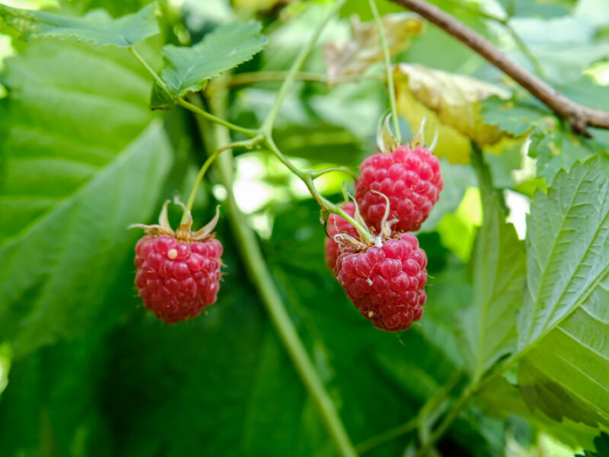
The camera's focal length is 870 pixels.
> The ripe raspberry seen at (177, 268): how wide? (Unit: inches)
About 0.7 inches
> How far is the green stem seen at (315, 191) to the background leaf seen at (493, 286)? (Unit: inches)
About 2.1 inches
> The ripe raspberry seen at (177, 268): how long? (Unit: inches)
About 1.0 inches
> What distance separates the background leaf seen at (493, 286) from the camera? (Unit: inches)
About 7.7 inches
